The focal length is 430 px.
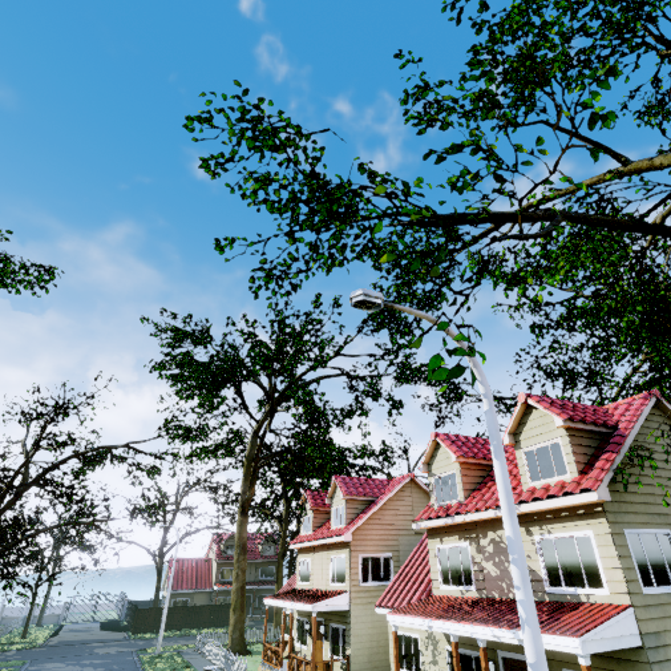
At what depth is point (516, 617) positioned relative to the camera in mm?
11327

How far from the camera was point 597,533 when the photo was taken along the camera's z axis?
10981 millimetres

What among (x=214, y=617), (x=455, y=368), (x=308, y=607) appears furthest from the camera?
(x=214, y=617)

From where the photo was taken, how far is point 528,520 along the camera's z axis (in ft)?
42.8

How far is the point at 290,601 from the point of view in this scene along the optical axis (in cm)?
2385

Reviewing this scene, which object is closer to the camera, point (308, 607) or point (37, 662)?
point (308, 607)

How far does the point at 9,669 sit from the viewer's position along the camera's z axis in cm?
3168

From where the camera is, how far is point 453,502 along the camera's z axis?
53.4 ft

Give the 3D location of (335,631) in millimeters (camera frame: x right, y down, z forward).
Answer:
(147, 14842, 23013)

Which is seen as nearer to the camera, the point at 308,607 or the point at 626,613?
the point at 626,613

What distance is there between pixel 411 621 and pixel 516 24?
1697 cm

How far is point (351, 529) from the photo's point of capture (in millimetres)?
23278

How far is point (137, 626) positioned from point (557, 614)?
50.8 metres

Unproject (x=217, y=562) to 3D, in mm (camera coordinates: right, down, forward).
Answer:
(-14554, 28215, 57640)

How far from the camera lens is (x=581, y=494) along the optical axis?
11.0 m

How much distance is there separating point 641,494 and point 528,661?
889 centimetres

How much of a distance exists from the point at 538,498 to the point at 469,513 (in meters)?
2.73

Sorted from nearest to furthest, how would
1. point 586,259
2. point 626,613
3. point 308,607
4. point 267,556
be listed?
point 586,259 < point 626,613 < point 308,607 < point 267,556

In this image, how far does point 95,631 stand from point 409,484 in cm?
4683

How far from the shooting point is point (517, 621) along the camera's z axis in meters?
11.0

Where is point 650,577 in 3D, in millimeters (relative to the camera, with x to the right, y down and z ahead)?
(7915, 5983, 10634)

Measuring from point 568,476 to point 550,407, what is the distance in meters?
1.96

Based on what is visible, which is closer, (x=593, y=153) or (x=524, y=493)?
(x=593, y=153)
